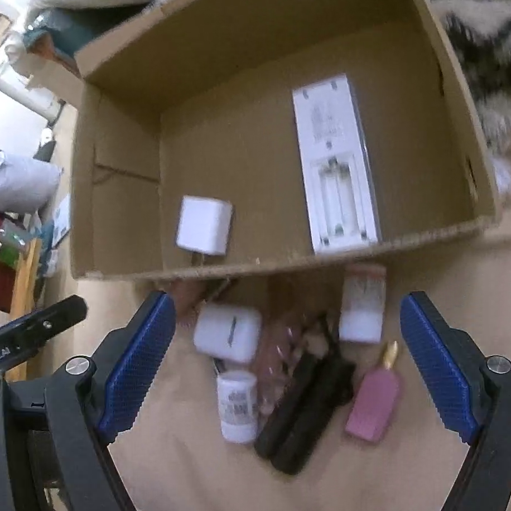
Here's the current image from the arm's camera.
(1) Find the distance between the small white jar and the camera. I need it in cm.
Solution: 19.0
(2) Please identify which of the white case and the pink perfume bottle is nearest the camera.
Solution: pink perfume bottle
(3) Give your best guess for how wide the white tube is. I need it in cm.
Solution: 2.6
